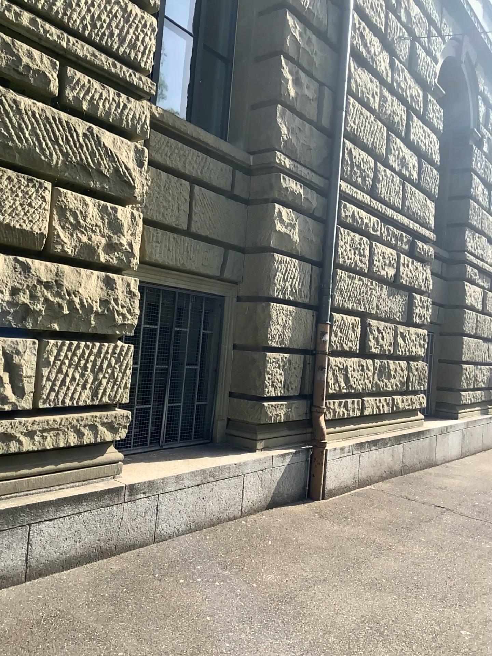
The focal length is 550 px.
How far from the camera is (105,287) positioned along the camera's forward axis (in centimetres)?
393

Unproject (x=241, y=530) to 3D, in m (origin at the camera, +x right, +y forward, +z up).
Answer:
(-0.03, 4.62, -1.77)

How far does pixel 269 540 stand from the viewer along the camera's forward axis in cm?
441

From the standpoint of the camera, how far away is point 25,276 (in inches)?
135

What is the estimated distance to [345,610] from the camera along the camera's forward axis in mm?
3441

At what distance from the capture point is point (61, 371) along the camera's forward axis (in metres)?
3.67

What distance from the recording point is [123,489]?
3920 millimetres

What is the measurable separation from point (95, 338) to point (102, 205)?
3.11 feet

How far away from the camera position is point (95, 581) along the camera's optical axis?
11.2 ft

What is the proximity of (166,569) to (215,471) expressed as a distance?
1153 millimetres

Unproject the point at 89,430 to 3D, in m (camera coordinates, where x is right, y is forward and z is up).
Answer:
(-1.10, 3.87, -0.78)

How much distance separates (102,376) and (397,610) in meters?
2.51

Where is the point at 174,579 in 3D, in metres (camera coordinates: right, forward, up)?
(-0.46, 3.56, -1.68)

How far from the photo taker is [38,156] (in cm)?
348

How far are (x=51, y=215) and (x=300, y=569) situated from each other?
2.99 meters

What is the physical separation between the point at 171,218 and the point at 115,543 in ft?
8.97

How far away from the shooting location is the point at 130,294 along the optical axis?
412 cm
